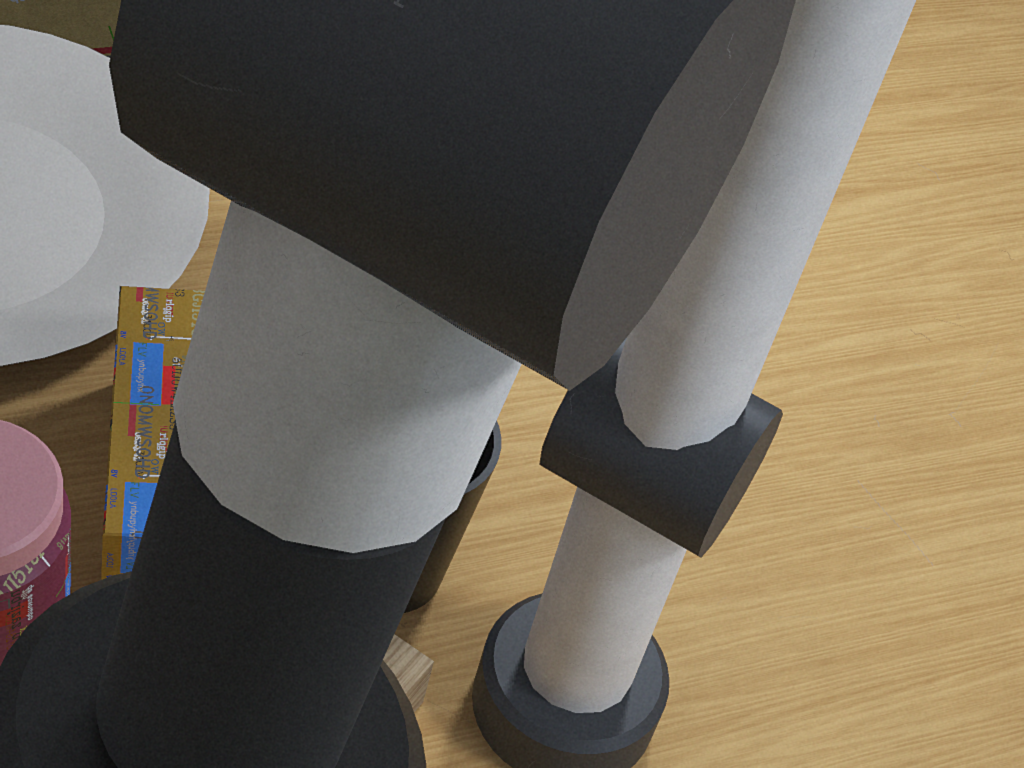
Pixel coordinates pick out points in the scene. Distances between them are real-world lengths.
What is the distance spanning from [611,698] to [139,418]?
223 millimetres

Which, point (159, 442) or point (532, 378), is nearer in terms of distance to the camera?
point (159, 442)

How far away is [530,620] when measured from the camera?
817 mm

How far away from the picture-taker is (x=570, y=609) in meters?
0.75

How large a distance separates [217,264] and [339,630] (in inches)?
2.43

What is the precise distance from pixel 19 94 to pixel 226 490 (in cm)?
77.1

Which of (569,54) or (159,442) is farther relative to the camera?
(159,442)

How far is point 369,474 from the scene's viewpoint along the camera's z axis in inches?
10.68

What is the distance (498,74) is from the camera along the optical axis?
22.0 centimetres

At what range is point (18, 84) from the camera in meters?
1.00

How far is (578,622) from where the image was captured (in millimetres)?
749

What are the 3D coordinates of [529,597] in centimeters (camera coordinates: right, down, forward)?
(0.7, 9.0, 82.8)

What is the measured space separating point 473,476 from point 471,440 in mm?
545

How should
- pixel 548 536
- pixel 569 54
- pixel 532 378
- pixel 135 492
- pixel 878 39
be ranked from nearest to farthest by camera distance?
pixel 569 54 < pixel 878 39 < pixel 135 492 < pixel 548 536 < pixel 532 378

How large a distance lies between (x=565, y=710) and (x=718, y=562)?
0.14m

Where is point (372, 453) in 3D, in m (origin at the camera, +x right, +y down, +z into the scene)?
(-0.019, 0.009, 0.268)

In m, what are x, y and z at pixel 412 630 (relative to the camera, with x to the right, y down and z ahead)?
(-0.043, 0.106, 0.845)

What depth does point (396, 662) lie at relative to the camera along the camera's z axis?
2.612 feet

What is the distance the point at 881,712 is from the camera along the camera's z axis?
0.86 m

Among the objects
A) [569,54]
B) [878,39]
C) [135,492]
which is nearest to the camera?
[569,54]

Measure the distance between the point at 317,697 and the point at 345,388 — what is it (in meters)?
0.07

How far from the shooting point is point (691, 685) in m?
0.85
